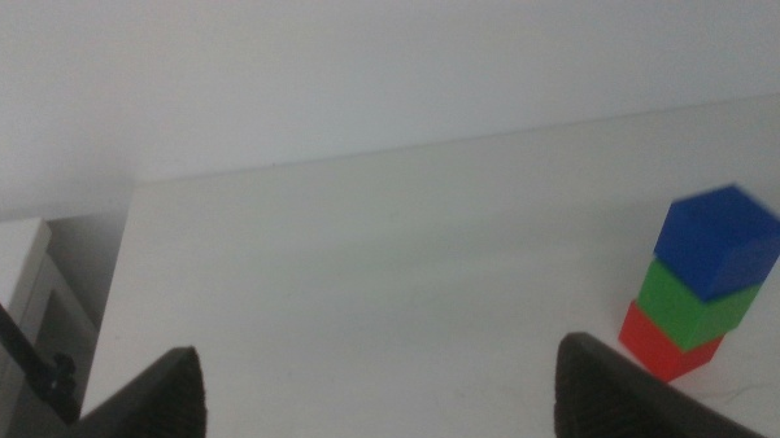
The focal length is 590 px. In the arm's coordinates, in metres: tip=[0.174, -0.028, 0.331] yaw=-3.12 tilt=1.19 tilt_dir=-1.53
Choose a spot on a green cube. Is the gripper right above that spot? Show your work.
Green cube: pixel (692, 319)
Going straight down, the gripper lands: below the image
Gap right in the image: about 0.203 m
Gap up in the image: about 0.183 m
Image right, in the arm's axes = (cos(yaw), sin(yaw)) = (cos(-3.12), sin(-3.12)) = (-1.000, -0.022)
Image up, in the arm's axes = (-sin(yaw), cos(yaw)) = (0.022, -1.000)
Move = gap right * image right + gap up * image up = 0.203 * (-1.000, -0.022) + 0.183 * (0.022, -1.000) = (-0.199, -0.187) m
Goal = tip + move = (0.174, -0.028) + (-0.199, -0.187) = (-0.025, -0.215) m
Distance to move = sqrt((-0.199)^2 + (-0.187)^2) = 0.273 m
Lined up (within 0.02 m)? 0.273 >= 0.02, so no
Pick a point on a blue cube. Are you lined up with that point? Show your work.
Blue cube: pixel (718, 245)
Going straight down, the gripper lands: below the image
Gap right in the image: about 0.203 m
Gap up in the image: about 0.190 m
Image right, in the arm's axes = (cos(yaw), sin(yaw)) = (cos(-3.12), sin(-3.12)) = (-1.000, -0.022)
Image up, in the arm's axes = (-sin(yaw), cos(yaw)) = (0.022, -1.000)
Move = gap right * image right + gap up * image up = 0.203 * (-1.000, -0.022) + 0.190 * (0.022, -1.000) = (-0.199, -0.194) m
Goal = tip + move = (0.174, -0.028) + (-0.199, -0.194) = (-0.025, -0.222) m
Distance to move = sqrt((-0.199)^2 + (-0.194)^2) = 0.278 m
Lined up (within 0.02 m)? 0.278 >= 0.02, so no
